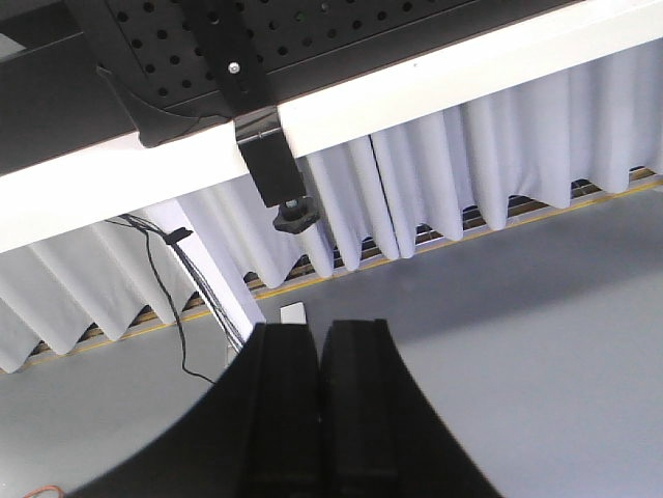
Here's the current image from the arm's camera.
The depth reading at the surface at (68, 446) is 125.7 centimeters.
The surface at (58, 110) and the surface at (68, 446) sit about 116.4 centimeters from each other.
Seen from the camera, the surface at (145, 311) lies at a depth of 149.7 centimeters.
